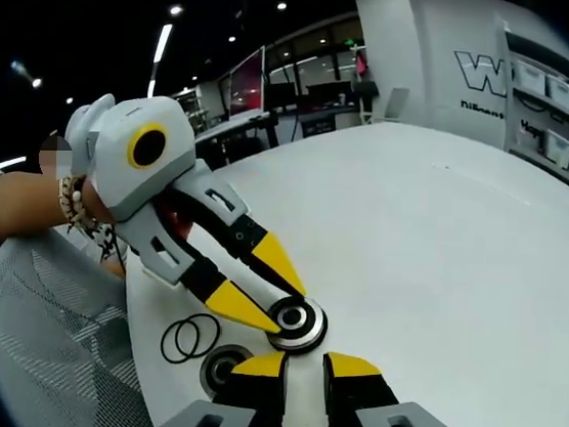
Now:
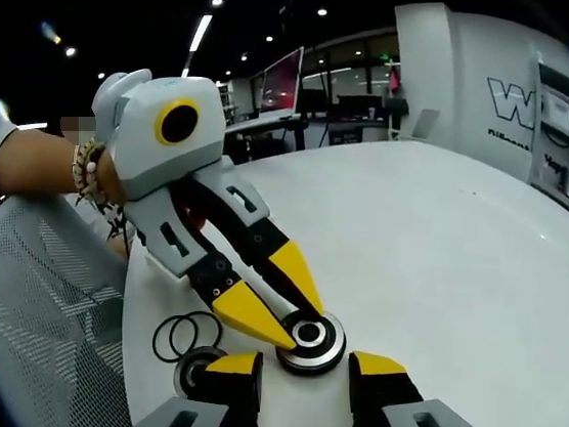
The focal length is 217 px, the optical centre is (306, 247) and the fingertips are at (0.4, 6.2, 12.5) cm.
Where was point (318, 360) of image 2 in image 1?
[301, 340]
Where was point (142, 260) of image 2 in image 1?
[139, 273]
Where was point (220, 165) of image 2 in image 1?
[195, 169]
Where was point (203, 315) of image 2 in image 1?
[201, 317]
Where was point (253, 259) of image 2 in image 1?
[239, 252]
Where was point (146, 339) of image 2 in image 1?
[155, 346]
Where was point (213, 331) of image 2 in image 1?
[212, 329]
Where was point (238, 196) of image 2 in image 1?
[217, 197]
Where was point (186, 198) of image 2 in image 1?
[172, 203]
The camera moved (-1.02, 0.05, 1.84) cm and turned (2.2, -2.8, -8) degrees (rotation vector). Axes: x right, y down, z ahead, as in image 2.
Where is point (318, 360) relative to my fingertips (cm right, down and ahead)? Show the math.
Same point in image 1: (301, 340)
Lens distortion: too large to triangulate
Depth ≈ 10.8 cm
Right of the camera ≈ 0.7 cm
Down from the camera ≈ 6.2 cm
From the fingertips = (right, down, depth) - fingertips = (0.7, 6.2, 10.8) - (0.4, 6.2, 12.5) = (0.3, 0.0, -1.7) cm
Between the fingers? yes
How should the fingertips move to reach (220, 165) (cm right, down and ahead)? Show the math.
Same point in image 1: (195, 169)
Lens distortion: too large to triangulate
Depth ≈ 13.9 cm
Right of the camera ≈ -6.1 cm
Down from the camera ≈ -5.9 cm
From the fingertips = (right, down, depth) - fingertips = (-6.1, -5.9, 13.9) - (0.4, 6.2, 12.5) = (-6.5, -12.1, 1.4) cm
Between the fingers? no
